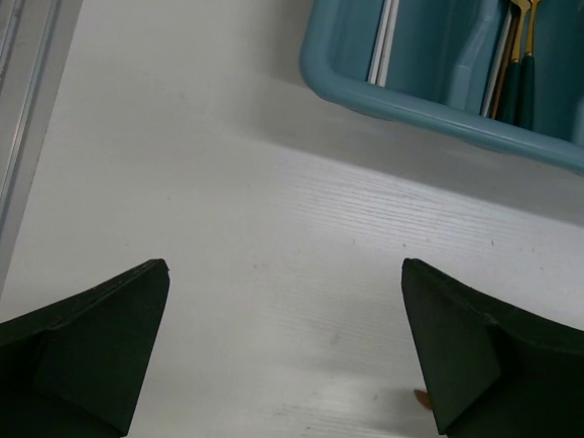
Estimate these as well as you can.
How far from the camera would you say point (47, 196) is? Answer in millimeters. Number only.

330

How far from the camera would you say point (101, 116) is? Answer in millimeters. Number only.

341

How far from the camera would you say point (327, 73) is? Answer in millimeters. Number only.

273

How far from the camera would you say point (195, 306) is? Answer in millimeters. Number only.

337

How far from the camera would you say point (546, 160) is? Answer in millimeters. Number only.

294

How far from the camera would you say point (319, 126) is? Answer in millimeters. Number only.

363

